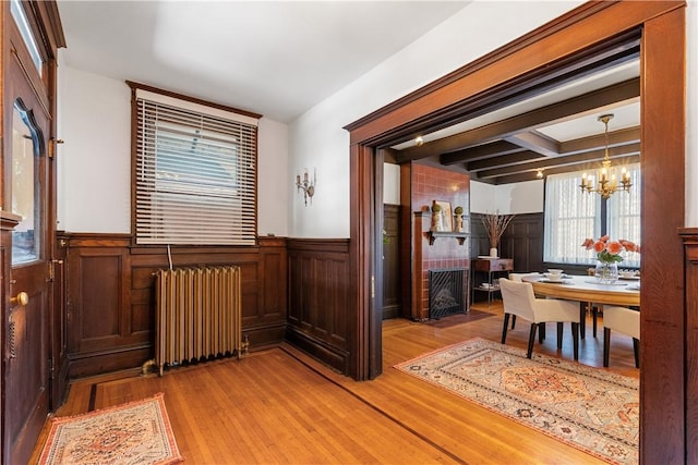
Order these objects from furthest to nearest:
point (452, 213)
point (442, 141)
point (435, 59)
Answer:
point (452, 213) > point (442, 141) > point (435, 59)

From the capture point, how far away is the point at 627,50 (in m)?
1.51

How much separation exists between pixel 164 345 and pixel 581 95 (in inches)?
179

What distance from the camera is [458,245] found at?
583cm

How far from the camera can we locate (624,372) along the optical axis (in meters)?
3.08

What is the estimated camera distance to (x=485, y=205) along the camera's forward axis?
7215 millimetres

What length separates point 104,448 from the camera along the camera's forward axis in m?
1.93

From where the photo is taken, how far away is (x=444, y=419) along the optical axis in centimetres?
226

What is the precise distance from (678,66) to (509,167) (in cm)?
538

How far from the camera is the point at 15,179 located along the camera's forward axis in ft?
5.36

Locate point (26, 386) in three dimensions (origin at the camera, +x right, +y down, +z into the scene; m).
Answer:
(-1.69, 0.81, 1.75)

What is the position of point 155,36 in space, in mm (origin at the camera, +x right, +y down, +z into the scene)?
(-1376, -1395, 2365)

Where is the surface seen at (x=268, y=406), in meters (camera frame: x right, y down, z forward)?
(-0.58, 1.27, 2.42)

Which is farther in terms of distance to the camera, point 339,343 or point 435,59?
point 339,343

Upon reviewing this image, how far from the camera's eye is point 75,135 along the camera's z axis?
113 inches

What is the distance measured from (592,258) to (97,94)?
293 inches

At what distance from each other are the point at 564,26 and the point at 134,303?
3.80 meters

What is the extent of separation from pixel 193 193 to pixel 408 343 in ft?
9.63

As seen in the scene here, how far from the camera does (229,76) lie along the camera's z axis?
2951 millimetres

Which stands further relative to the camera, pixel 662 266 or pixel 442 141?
pixel 442 141

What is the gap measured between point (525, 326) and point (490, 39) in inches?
167

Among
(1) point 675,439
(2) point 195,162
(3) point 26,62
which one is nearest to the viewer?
(1) point 675,439

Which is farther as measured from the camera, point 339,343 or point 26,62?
point 339,343
